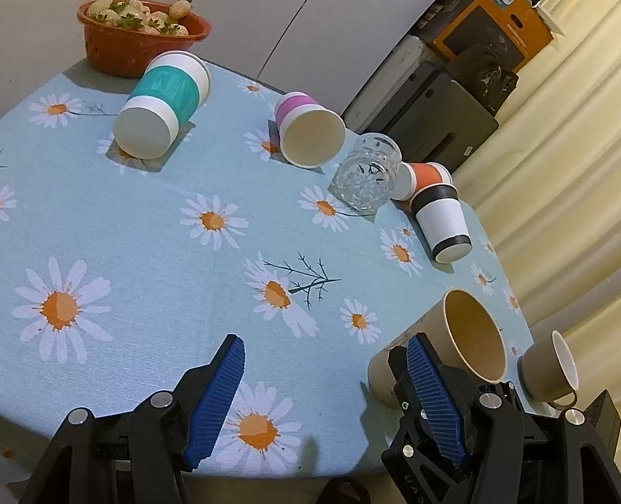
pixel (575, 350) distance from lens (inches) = 26
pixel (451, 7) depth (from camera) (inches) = 38
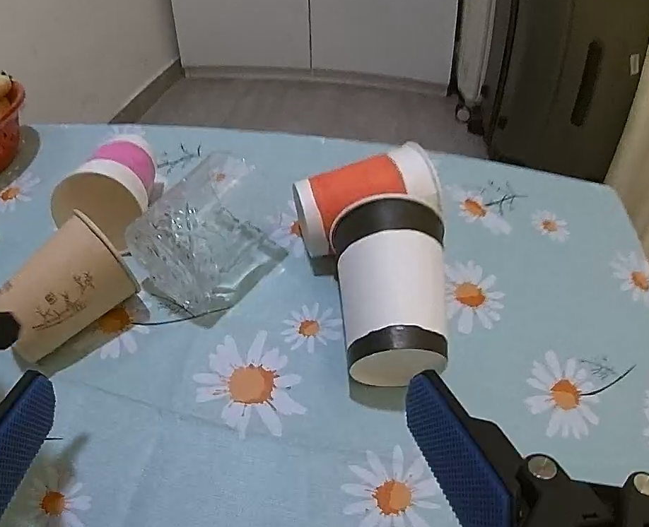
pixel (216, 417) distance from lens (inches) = 9
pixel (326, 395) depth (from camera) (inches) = 10
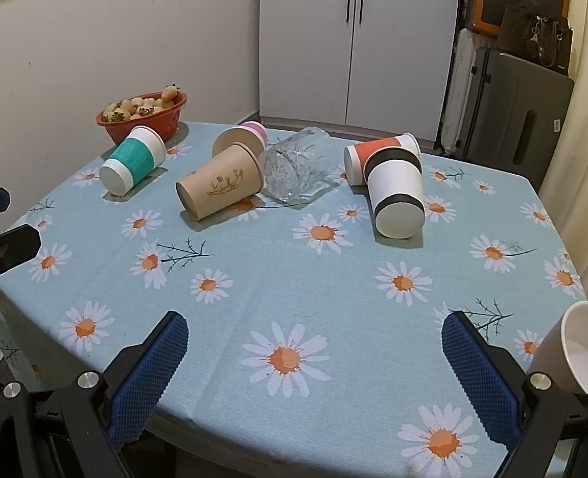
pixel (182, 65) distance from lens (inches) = 40
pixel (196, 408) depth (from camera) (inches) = 8
